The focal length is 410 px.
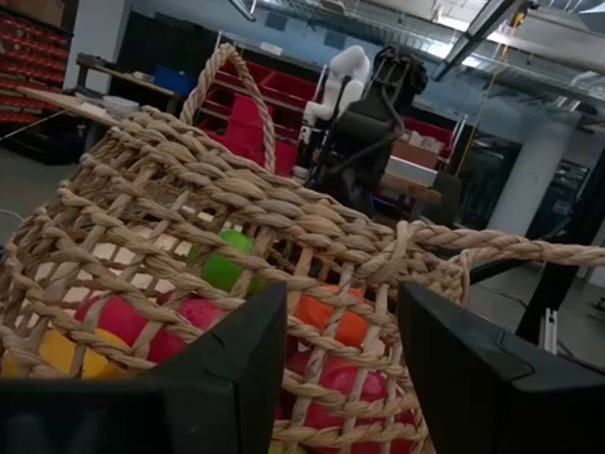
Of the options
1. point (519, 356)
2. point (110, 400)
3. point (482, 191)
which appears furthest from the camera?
point (482, 191)

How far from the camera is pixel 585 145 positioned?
4303mm

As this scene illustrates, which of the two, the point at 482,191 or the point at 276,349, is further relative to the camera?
the point at 482,191

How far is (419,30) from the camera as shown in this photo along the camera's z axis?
4.187 meters

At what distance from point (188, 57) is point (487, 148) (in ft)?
10.927

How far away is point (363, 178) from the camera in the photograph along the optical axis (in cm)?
47.2

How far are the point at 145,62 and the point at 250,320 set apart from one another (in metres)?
4.747

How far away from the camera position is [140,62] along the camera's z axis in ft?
13.840

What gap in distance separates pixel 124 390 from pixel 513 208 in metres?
4.982

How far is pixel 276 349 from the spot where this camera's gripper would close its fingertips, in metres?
0.030

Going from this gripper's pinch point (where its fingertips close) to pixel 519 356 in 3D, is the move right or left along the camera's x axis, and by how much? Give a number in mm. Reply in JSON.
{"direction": "right", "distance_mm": 23}

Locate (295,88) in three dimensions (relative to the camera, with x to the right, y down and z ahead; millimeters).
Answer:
(-69, -1413, 4196)

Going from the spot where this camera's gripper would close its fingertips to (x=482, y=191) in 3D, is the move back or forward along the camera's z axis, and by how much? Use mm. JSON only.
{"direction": "forward", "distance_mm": 4399}

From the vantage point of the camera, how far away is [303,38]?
438.4cm

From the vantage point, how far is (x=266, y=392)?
7.6 centimetres

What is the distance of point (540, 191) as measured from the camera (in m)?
4.377

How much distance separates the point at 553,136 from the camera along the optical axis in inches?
170.28

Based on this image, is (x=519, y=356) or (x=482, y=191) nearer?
(x=519, y=356)

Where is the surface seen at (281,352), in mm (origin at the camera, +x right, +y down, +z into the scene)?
(-5, 28, 91)

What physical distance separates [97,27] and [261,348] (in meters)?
4.934

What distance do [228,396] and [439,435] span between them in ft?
0.169

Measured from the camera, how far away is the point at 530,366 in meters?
0.062

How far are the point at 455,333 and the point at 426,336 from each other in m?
0.012

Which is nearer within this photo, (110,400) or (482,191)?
(110,400)

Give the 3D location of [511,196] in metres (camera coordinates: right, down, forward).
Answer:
(2.301, -0.339, 4.436)

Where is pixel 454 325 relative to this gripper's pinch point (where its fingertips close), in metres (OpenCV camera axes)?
(0.016, -0.001, -0.033)

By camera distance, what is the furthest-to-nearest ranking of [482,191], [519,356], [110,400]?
[482,191], [519,356], [110,400]
